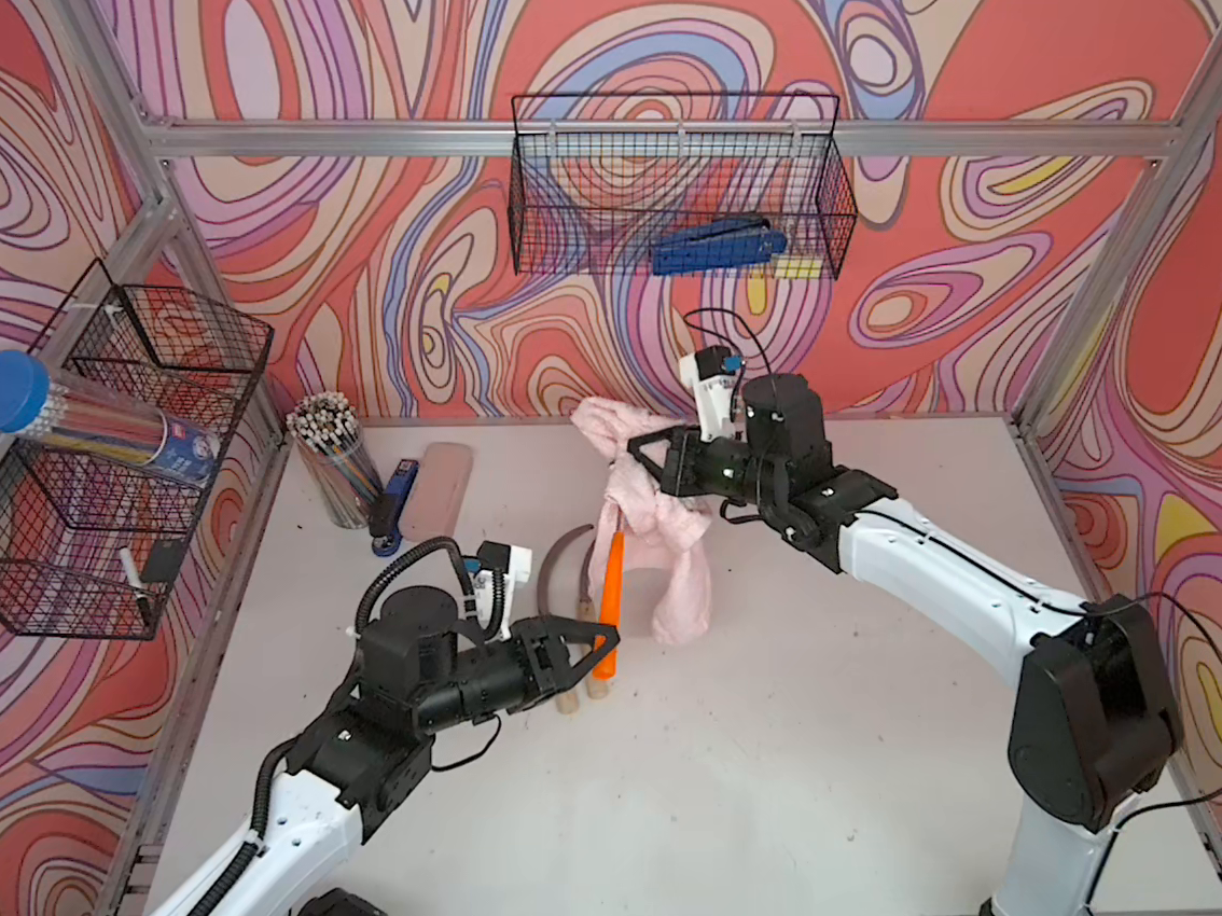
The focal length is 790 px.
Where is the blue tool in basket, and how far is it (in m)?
(737, 243), 0.927 m
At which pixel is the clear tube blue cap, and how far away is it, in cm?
(12, 390), 63.5 cm
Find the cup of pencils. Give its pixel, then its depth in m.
(325, 429), 0.966 m
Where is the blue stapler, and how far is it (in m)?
(403, 471), 1.116 m
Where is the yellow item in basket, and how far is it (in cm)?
(789, 267), 85.7 cm
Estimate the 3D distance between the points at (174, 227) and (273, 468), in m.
0.382
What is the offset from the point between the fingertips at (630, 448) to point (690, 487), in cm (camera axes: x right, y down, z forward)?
5.6, 4.2, -7.9
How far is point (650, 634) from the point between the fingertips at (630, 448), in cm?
21.1
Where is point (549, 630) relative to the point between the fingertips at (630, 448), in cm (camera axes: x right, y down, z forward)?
-7.3, 16.5, -17.7
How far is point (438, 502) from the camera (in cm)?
109.1
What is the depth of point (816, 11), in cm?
84.4
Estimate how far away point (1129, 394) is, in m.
1.028
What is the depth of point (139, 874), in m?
0.830
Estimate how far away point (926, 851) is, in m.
0.834
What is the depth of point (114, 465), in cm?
69.9
